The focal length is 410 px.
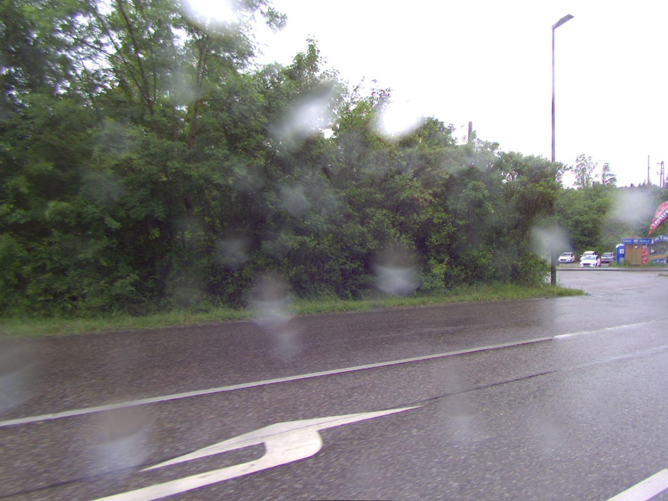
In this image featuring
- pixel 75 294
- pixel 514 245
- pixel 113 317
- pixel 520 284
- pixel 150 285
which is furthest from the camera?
pixel 514 245

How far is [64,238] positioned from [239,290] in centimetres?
382

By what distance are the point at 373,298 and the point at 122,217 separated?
23.5 ft

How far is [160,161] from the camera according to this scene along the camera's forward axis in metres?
9.23

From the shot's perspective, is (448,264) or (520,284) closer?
(520,284)

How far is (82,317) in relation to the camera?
8.28 metres

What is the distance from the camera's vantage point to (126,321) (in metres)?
8.04

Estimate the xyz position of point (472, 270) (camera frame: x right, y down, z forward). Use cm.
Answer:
(523, 72, 1527)

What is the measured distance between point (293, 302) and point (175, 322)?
8.80 feet

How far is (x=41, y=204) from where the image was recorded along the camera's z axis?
27.6 feet

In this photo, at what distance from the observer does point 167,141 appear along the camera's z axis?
8.60 meters

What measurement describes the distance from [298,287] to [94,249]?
4900 mm

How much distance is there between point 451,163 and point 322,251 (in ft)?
17.4

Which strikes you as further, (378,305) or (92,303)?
(378,305)

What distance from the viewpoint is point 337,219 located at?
1420cm

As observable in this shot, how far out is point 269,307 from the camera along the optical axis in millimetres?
9362

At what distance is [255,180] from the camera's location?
10350mm

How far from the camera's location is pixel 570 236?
6383cm

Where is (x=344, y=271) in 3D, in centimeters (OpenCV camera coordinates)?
(33, 59, 1213)

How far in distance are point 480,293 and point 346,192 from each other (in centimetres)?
516

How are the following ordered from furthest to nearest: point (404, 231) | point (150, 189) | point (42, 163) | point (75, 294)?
point (404, 231), point (150, 189), point (75, 294), point (42, 163)

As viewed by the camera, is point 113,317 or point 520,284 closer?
point 113,317

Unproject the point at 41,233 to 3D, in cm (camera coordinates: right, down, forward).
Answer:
(-665, -38, 967)
